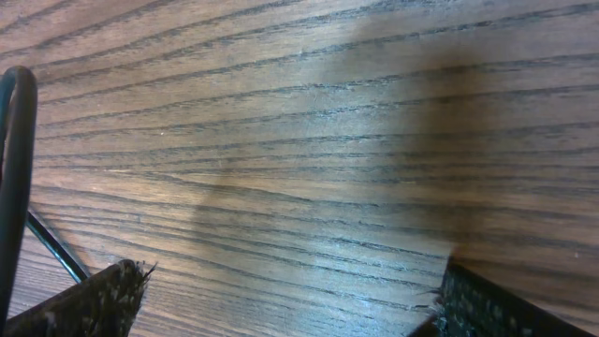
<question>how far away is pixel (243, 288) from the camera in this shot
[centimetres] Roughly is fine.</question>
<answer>About 12 cm</answer>
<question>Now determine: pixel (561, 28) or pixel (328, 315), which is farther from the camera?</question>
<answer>Pixel (328, 315)</answer>
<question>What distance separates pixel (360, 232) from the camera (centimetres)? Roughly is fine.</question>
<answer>About 10 cm</answer>
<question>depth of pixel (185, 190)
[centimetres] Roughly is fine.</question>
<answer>About 12 cm</answer>
